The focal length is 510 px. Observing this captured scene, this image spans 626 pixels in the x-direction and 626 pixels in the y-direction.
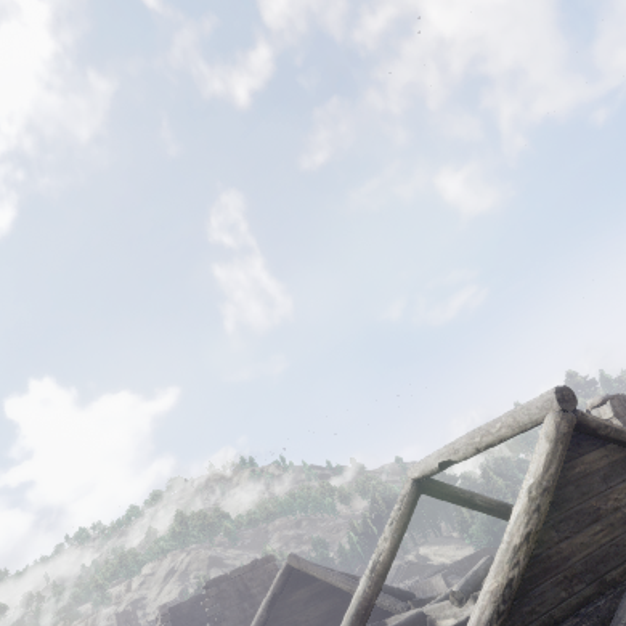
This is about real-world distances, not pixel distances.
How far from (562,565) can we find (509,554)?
0.94 meters

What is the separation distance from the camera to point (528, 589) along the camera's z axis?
274 inches

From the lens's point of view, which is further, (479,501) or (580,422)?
(479,501)

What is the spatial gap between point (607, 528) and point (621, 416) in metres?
7.61

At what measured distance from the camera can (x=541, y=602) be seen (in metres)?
6.93

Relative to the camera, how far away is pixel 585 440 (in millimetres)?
8899

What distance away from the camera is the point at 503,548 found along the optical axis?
720 centimetres

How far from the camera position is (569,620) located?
6.92 metres

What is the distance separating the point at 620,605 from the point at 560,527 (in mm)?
1109

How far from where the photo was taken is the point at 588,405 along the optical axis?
1512 cm

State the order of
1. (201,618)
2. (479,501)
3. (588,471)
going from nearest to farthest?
1. (588,471)
2. (479,501)
3. (201,618)

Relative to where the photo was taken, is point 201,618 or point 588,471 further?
point 201,618

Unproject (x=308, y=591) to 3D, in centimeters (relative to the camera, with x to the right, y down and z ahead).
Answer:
(-25, 1058, 1910)

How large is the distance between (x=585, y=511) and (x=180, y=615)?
93.7 feet

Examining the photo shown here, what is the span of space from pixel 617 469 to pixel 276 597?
1391 centimetres

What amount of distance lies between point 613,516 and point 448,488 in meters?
4.90

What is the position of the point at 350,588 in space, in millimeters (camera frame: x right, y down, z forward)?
(1223, 9707, 17875)

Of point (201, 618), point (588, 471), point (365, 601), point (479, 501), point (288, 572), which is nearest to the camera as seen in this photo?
point (588, 471)

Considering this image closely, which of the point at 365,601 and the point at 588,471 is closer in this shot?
the point at 588,471

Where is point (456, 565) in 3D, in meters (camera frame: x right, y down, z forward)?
(12.36, 22.44, 45.90)

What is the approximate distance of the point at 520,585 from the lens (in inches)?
274

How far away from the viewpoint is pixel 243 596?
2615 centimetres

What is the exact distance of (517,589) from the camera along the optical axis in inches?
267
